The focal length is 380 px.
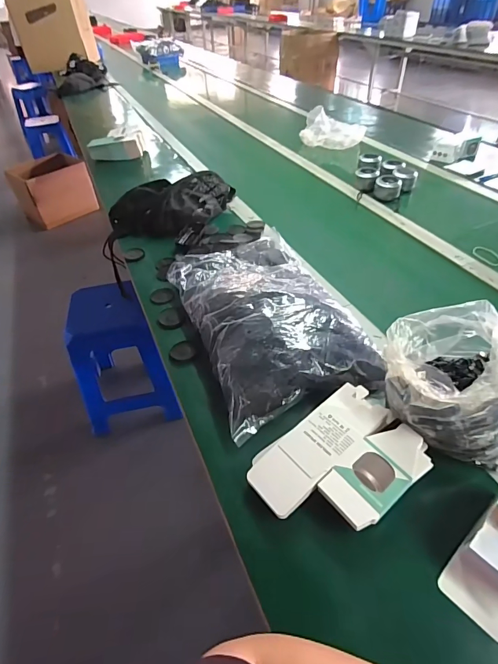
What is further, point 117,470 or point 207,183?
point 117,470

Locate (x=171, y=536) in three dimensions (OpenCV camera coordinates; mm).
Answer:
(-287, 752, 1399)

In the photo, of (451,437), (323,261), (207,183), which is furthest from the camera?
(207,183)

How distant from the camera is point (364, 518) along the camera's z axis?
444 millimetres

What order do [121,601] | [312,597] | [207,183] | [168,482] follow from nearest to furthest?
[312,597], [207,183], [121,601], [168,482]

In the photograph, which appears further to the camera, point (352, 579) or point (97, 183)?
point (97, 183)

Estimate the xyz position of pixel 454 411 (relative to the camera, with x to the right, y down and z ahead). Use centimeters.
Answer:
(24.1, 9.3, 44.6)

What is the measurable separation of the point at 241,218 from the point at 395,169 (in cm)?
53.7

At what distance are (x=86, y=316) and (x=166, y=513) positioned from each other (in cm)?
78.4

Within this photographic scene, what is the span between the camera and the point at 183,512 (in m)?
1.44

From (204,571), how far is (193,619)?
0.456 feet

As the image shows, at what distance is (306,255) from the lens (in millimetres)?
1017

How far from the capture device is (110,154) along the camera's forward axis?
4.941 ft

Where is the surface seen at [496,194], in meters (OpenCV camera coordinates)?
(0.765, -0.425, 1.174)

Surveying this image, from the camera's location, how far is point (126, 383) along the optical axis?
6.016 feet

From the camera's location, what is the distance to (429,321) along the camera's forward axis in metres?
0.54

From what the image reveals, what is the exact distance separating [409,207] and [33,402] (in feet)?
5.91

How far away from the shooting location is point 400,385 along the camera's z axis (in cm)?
48.5

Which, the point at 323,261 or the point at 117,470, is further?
the point at 117,470

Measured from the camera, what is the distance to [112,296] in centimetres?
133.8

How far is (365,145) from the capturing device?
60.40 inches

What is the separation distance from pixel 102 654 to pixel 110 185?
1627 millimetres

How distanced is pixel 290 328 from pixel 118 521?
1.11m
